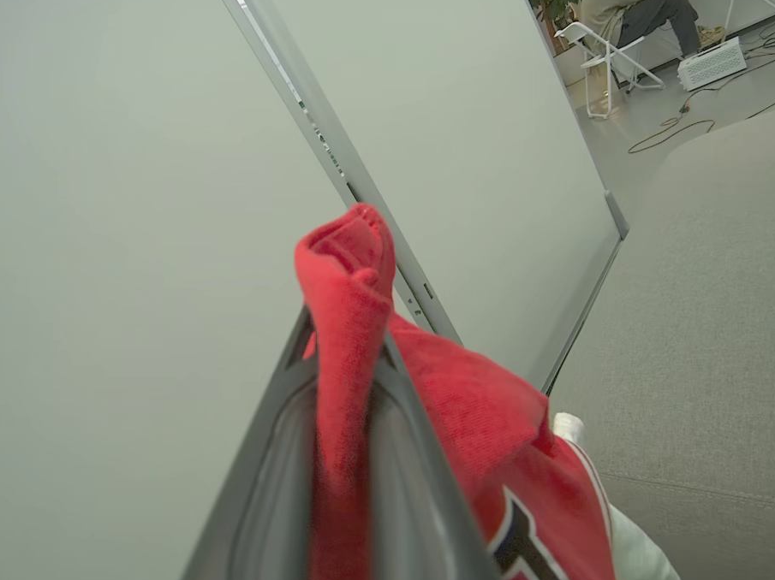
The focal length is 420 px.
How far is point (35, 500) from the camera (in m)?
0.41
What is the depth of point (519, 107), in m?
1.09
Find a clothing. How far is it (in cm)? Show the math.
Position in the image: (637, 28)
Edge pixels: (624, 14), (694, 24)
Apparent size = √((694 - 624)² + (24 - 14)²) = 71 px
True size ≈ 46.6 cm
Distance from the camera = focal length · true size / apparent size = 420 · 46.6 / 71 = 275.7 cm
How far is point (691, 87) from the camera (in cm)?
251.7
